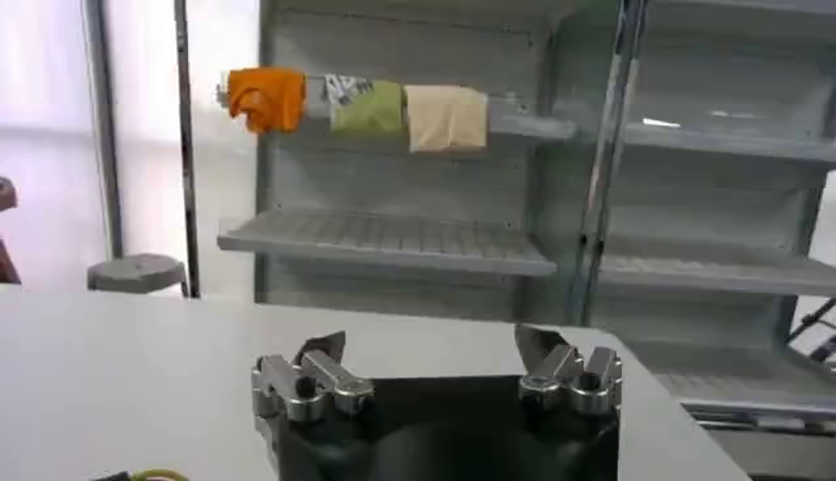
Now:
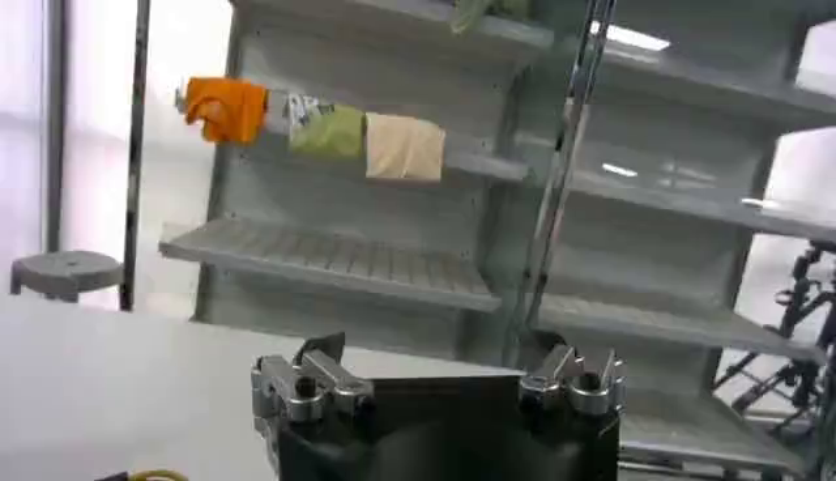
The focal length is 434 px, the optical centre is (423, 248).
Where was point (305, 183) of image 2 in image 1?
[346, 166]
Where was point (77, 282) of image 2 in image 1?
[146, 283]
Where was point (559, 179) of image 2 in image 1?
[612, 134]
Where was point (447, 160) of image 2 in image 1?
[490, 125]
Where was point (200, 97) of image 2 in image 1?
[241, 89]
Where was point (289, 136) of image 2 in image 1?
[330, 118]
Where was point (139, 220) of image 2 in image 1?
[196, 217]
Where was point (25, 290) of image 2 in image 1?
[102, 293]
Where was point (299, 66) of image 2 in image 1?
[330, 48]
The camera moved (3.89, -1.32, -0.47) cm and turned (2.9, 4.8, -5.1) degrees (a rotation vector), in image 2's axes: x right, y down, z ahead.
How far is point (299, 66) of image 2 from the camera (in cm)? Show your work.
Match in image 1: (330, 48)
Lens distortion: small
Corrected for the turn = (330, 48) rotated by (-2.9, -4.8, 5.1) degrees = (311, 61)
Parallax in x = 311 − 299 = 12 px
Pixels from centre = 311 − 423 = -112 px
Depth = (focal length × move right − pixels from centre × move ahead) ÷ parallax = (434 × 3.89 − (-112) × (-0.47)) ÷ 12 = (1688.26 − 52.64) ÷ 12 = 1635.62 ÷ 12 = 136.3 cm
